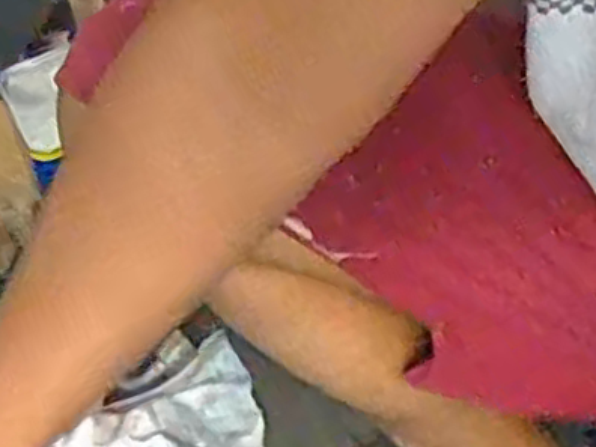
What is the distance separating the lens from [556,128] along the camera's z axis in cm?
36.6

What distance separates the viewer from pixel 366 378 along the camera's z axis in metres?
0.540

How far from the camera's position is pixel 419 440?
1.951 feet

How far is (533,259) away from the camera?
0.420 meters

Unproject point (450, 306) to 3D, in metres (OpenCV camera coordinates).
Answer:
(0.067, 0.037, 0.459)

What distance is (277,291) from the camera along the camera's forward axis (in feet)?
1.631

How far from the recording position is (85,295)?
374mm

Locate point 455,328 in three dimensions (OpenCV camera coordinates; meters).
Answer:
(0.070, 0.049, 0.472)

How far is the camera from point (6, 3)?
95.3 cm

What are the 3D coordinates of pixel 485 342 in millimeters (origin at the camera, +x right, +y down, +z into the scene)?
(84, 55, 476)

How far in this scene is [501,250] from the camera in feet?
1.374

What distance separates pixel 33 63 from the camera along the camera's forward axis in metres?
0.713
